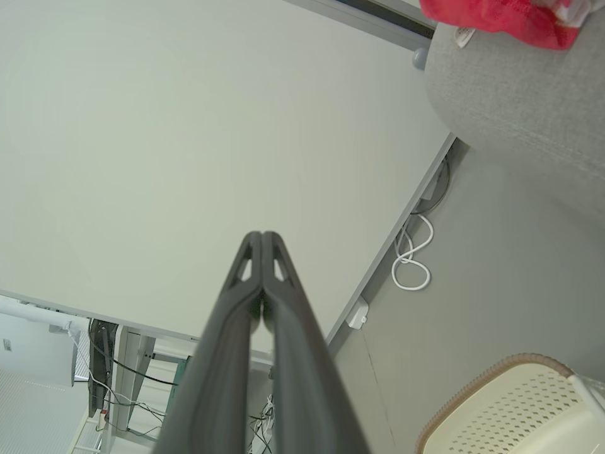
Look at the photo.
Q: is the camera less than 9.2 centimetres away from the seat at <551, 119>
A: no
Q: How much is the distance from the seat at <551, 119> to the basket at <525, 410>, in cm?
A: 43.0 centimetres
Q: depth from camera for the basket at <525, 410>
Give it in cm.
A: 45.5 centimetres
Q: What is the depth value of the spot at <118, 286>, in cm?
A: 86.9 centimetres
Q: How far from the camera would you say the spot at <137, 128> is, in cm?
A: 65.7 centimetres
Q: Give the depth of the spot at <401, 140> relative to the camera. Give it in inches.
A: 29.7 inches
